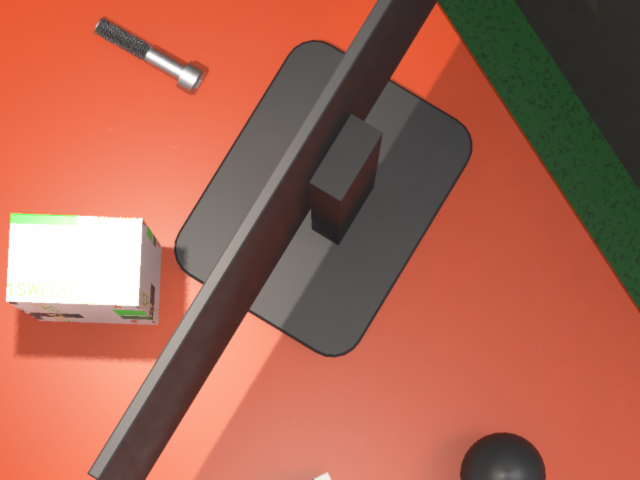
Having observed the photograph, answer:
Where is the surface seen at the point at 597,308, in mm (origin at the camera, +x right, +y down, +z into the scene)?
(223, 55, 1732)

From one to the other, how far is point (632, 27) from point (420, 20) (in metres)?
0.447

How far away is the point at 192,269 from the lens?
67.96 inches

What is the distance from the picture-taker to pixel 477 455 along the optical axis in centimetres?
166.5

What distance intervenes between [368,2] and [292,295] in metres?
0.249

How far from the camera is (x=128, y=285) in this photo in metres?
1.548

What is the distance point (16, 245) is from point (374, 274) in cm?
31.5

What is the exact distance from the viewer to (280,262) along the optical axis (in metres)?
1.727

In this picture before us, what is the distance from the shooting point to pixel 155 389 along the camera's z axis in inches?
50.74

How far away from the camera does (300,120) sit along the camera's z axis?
5.707ft

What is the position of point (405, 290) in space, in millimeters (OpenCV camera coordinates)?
(69, 41, 1734)

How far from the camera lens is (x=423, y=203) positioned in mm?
1732

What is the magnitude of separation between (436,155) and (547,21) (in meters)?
0.601

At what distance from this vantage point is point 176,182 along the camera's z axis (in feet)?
5.722
